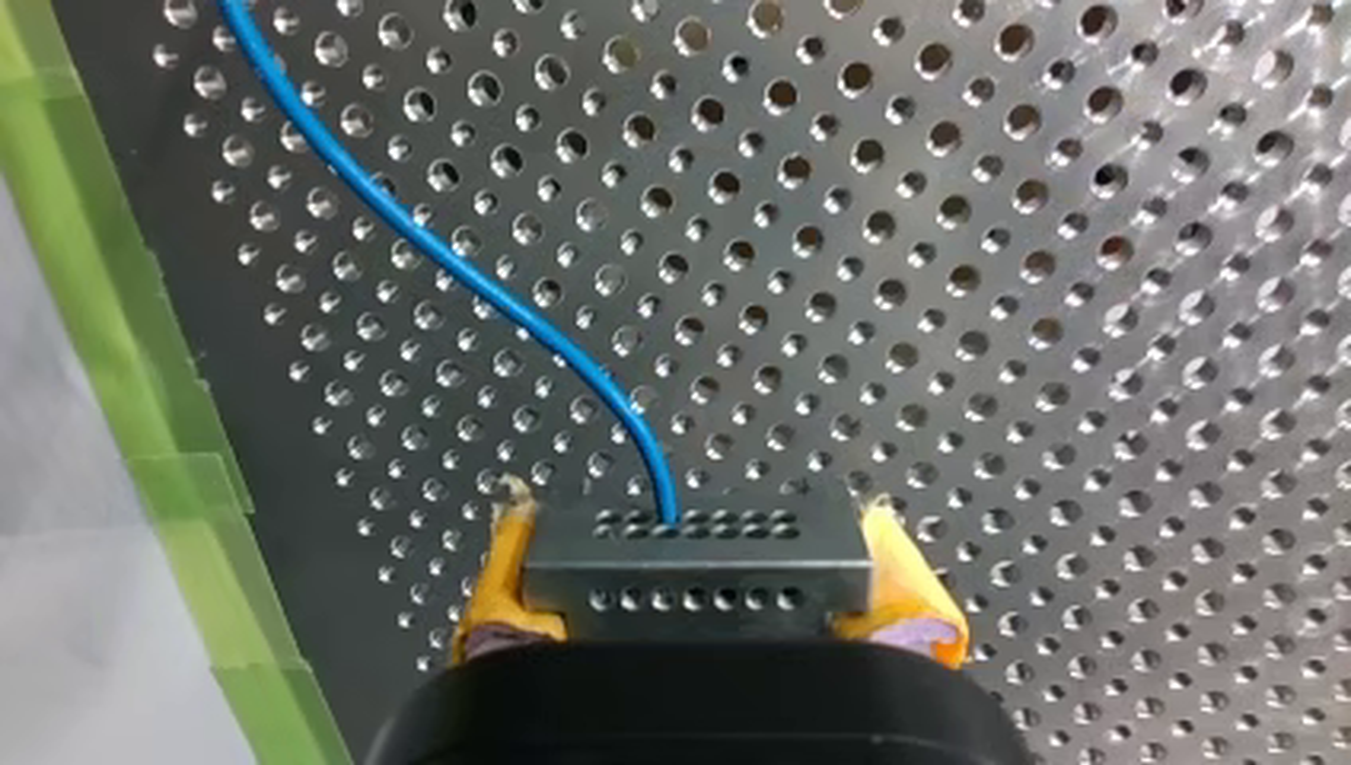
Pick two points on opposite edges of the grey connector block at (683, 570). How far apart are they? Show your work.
True span ≈ 4.0 cm
Opposite edges: (524, 585), (866, 554)
Apparent span = sqrt((866 - 524)^2 + (585 - 554)^2) = 343 px
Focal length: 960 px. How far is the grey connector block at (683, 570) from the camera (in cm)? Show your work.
Depth = focal length * true span / apparent span = 960 * 4.0 / 343 = 11.2 cm
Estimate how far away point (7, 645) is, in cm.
39.8
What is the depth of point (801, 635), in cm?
11.4
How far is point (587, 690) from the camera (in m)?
0.081
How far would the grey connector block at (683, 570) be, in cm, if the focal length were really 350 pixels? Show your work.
Depth = focal length * true span / apparent span = 350 * 4.0 / 343 = 4.1 cm
